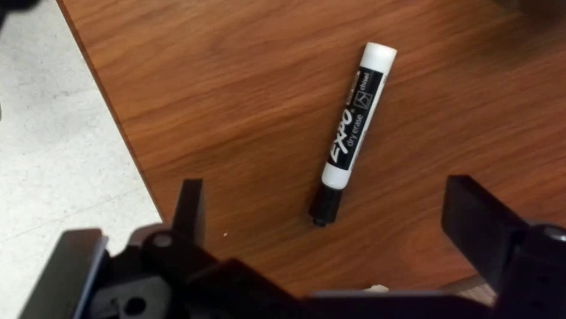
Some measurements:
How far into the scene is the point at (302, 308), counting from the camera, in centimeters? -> Approximately 9 cm
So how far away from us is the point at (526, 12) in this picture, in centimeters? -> Approximately 28 cm
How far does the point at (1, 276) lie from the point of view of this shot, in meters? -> Approximately 1.14 m
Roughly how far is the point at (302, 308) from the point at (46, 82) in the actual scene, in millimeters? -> Approximately 1104 mm
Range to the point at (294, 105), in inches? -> Approximately 12 in
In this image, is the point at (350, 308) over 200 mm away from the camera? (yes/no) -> No
